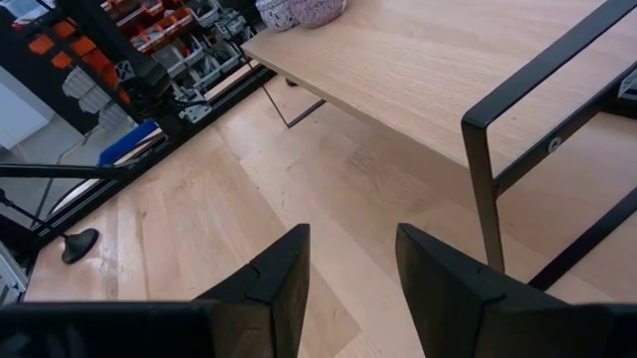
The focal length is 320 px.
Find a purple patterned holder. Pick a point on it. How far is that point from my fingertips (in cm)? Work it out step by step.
Where the fingertips would meet: pixel (353, 236), depth: about 10.9 cm
Purple patterned holder: pixel (315, 18), depth: about 33.9 cm
Forward = object depth - fingertip depth = 33.9 - 10.9 = 23.0 cm
Right of the fingertips: about -1.8 cm
Down from the fingertips: about -19.1 cm
Straight-line distance = sqrt(forward^2 + right^2 + down^2) = sqrt(23.0^2 + (-1.8)^2 + (-19.1)^2) = 30.0 cm
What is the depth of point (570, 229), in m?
0.243
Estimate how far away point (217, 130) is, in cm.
65.3
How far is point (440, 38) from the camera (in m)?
0.224
